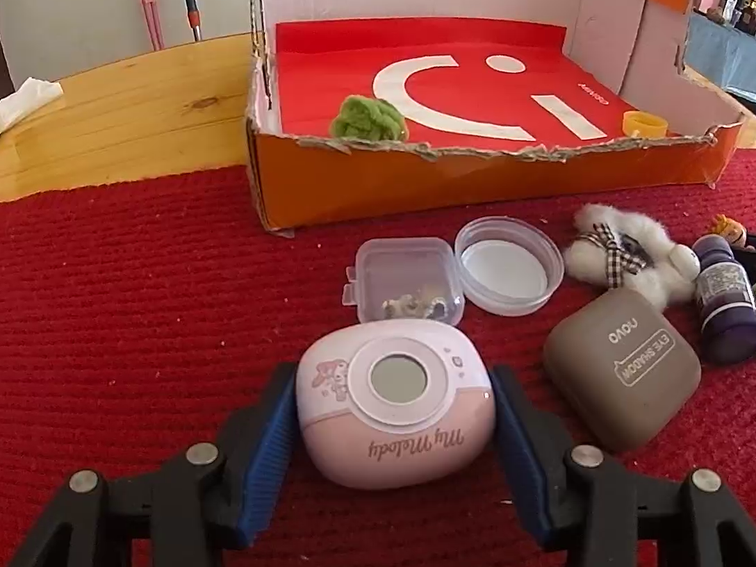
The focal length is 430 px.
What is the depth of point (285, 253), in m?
0.162
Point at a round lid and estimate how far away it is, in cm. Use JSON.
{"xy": [508, 264], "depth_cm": 15.7}
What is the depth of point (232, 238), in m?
0.167
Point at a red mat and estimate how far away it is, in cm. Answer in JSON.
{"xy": [81, 340], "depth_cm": 12.9}
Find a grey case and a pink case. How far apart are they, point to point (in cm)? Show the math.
Grey case: at (623, 375), depth ~ 11.1 cm
Pink case: at (394, 413), depth ~ 9.5 cm
Gap across the image ~ 7.0 cm
Depth gap = 11.1 - 9.5 = 1.6 cm
Distance = sqrt(gap across the image**2 + depth gap**2) = sqrt(7.0**2 + 1.6**2) = 7.2 cm
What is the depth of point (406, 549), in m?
0.093
